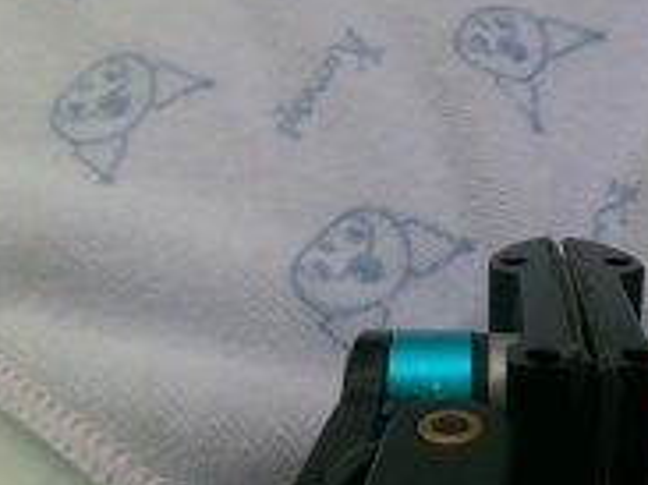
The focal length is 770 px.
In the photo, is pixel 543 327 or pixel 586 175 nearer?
pixel 543 327

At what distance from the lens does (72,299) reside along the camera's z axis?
0.12m

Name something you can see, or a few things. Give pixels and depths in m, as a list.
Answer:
- cloth (267, 58): 0.157 m

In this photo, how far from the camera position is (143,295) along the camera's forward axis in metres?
0.12

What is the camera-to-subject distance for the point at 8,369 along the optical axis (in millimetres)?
122

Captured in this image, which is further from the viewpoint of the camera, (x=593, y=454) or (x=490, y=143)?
(x=490, y=143)

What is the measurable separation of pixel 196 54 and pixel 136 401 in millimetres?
79

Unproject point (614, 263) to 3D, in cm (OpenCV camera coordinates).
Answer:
(3.8, 0.3, 9.7)

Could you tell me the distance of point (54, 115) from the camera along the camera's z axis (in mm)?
150

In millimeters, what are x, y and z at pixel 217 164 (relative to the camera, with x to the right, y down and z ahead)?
(-17, -13, 138)

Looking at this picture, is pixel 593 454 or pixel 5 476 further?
pixel 5 476

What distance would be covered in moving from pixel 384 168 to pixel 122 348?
5.2 centimetres

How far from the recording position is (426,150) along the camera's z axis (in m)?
0.14

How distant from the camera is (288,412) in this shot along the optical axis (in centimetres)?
10.1

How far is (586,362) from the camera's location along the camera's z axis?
77mm

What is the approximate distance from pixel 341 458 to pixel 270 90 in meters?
0.09

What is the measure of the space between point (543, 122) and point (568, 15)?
0.105 ft

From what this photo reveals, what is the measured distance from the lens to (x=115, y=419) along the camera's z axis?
0.337 feet
